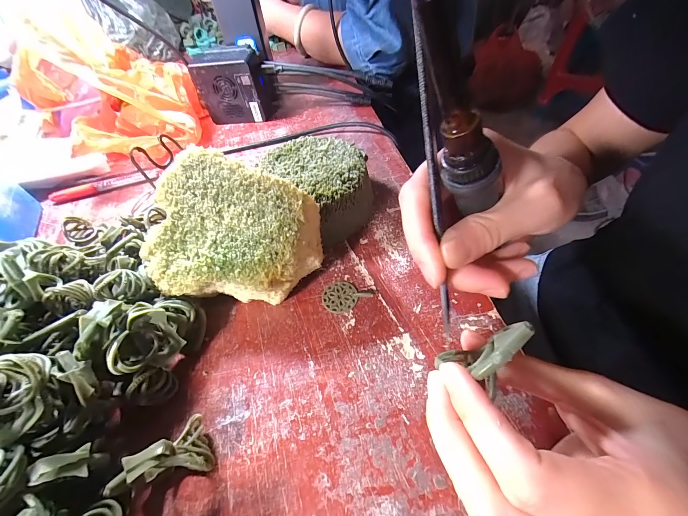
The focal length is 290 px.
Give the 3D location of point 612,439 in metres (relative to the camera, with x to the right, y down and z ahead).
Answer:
(0.095, 0.064, 0.102)

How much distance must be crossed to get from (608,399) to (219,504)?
0.611ft

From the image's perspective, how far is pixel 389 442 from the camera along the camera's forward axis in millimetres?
157

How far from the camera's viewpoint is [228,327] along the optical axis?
21.0 cm

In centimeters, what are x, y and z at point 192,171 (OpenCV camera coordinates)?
(-10.1, -5.7, 19.1)

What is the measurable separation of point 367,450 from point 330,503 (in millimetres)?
29

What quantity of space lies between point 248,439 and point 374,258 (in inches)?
5.79

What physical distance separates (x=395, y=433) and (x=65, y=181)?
430mm

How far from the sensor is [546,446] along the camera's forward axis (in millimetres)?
146

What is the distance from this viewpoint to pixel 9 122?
1.075 ft

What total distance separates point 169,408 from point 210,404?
0.090 feet

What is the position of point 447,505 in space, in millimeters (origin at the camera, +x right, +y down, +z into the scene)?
(50, 119, 139)

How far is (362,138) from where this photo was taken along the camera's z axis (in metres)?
0.343

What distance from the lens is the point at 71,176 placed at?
1.091 feet

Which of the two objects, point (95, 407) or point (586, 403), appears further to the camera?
point (95, 407)

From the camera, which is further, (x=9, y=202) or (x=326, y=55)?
(x=326, y=55)

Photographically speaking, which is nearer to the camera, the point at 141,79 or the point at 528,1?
the point at 141,79

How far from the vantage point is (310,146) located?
262mm

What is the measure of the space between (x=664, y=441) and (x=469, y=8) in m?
0.684

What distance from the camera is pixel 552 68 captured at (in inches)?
68.03

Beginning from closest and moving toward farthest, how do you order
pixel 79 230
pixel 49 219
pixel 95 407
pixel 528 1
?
1. pixel 95 407
2. pixel 79 230
3. pixel 49 219
4. pixel 528 1

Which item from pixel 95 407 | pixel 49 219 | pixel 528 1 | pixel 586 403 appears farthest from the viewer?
pixel 528 1

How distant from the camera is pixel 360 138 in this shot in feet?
1.125
